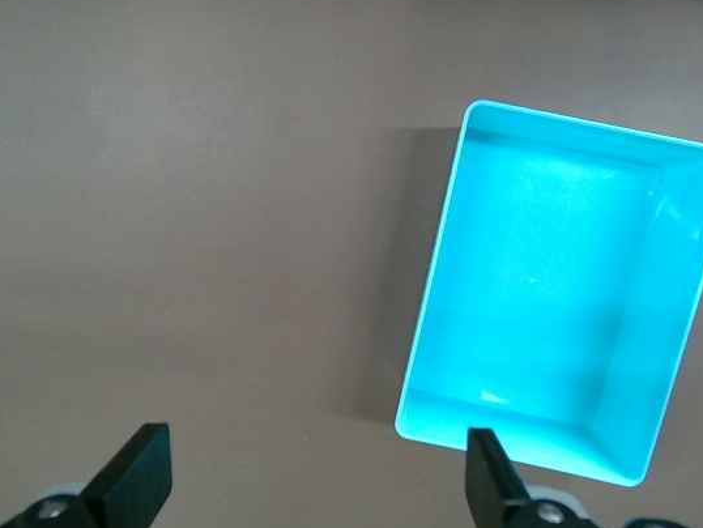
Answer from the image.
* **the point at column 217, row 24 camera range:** 0.540 m
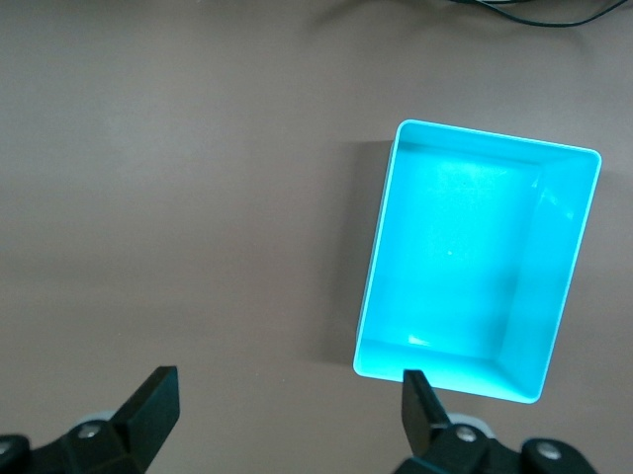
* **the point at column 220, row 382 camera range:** 0.602 m
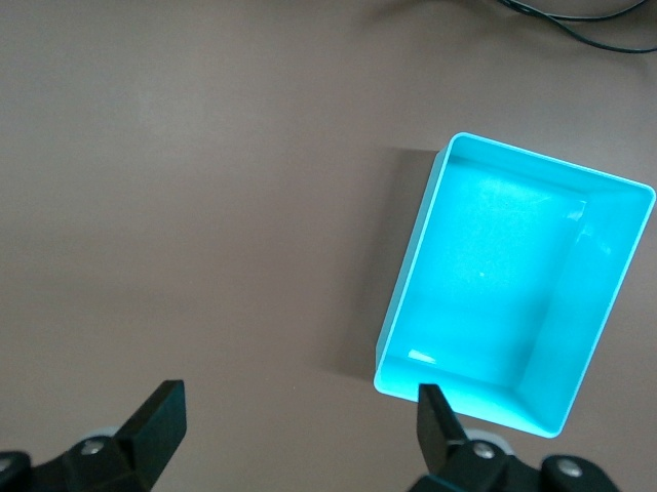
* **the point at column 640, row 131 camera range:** 0.526 m
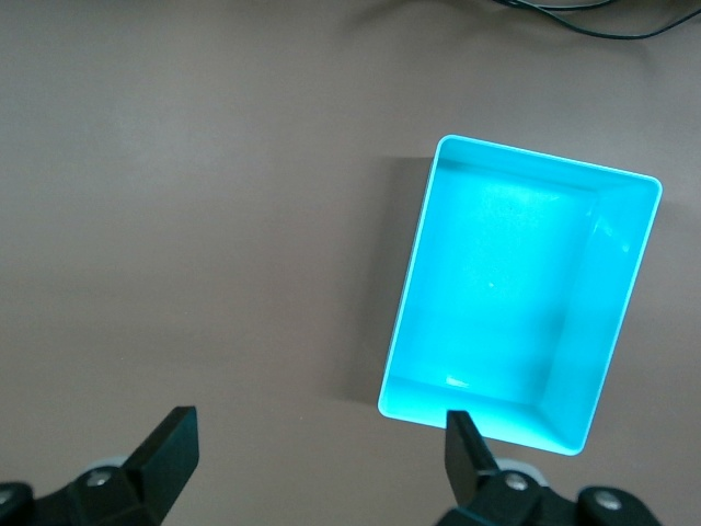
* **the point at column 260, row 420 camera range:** 0.601 m
